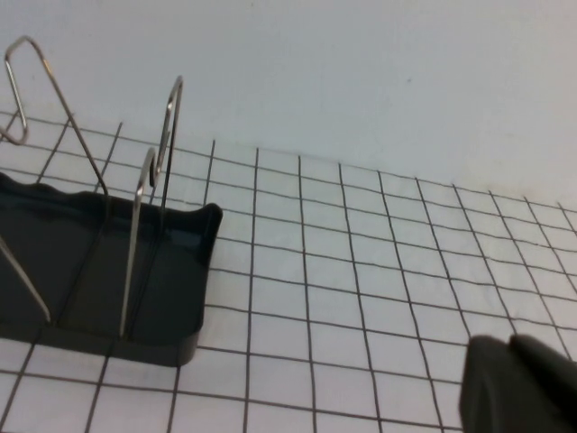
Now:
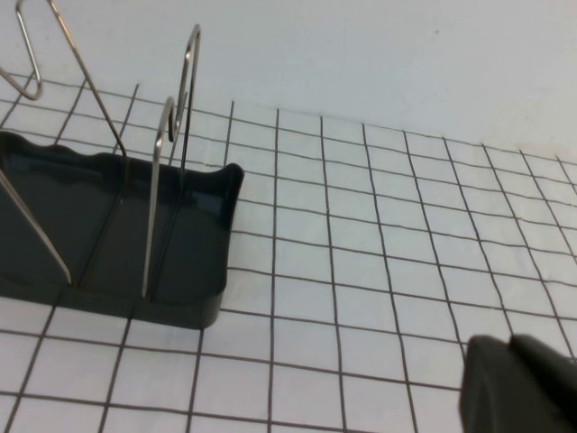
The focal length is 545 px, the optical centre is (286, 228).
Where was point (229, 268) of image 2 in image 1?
[206, 305]
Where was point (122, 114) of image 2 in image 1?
[104, 152]
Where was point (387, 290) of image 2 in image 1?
[360, 327]
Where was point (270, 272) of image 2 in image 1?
[246, 310]
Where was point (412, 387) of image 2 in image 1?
[383, 423]
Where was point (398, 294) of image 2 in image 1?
[370, 331]
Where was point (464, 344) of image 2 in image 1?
[434, 380]
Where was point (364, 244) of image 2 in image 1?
[339, 281]
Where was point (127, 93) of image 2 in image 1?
[110, 131]
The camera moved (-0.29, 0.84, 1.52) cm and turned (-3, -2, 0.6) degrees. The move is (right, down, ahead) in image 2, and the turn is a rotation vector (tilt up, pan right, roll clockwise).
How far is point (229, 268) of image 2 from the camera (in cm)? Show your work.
Same point in image 1: (206, 305)
Lens distortion: small
With the camera's turn undone = (206, 305) rotated by (3, 2, -0.6) degrees = (226, 277)
Disparity in y = 277 - 268 = 9 px, too small to triangulate
Depth ≈ 41.7 cm
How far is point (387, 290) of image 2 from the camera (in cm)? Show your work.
Same point in image 1: (360, 327)
Lens distortion: small
With the camera's turn undone = (360, 327) rotated by (3, 2, -0.6) degrees = (380, 297)
Disparity in x = 380 - 387 = -7 px, too small to triangulate
Depth ≈ 43.8 cm
